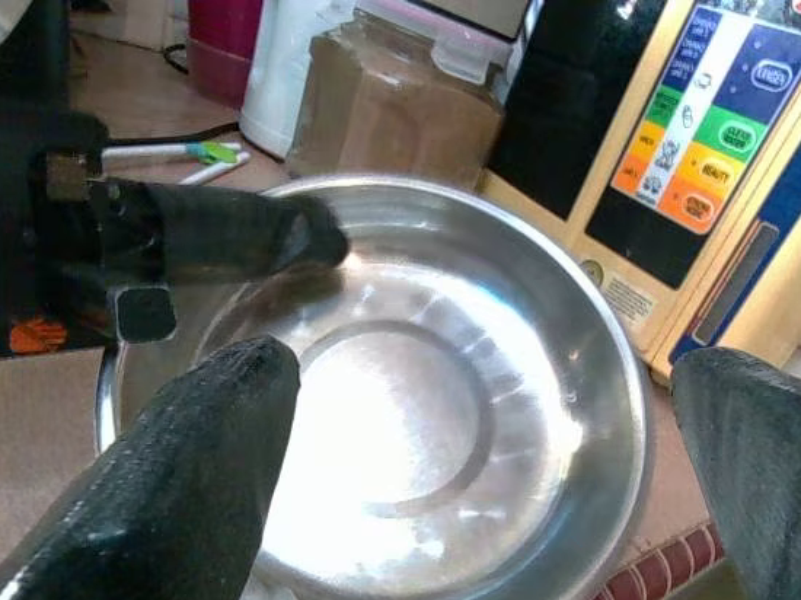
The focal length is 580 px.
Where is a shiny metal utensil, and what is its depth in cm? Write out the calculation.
Location: (465, 476)
Edges: (265, 566), (561, 252)
Size in pixels = sqrt((561 - 265)^2 + (566 - 252)^2) = 432 px
True size ≈ 14.6 cm
Distance from the camera = focal length * true size / size in pixels = 580 * 14.6 / 432 = 19.6 cm
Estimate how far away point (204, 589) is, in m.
0.07
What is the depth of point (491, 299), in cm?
23.2
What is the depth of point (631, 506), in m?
0.18
